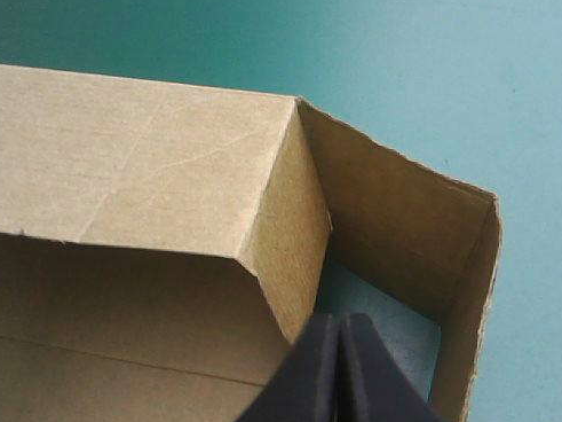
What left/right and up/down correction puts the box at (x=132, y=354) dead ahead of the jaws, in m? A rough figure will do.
left by 0.14 and down by 0.16
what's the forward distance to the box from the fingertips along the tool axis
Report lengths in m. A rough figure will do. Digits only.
0.23
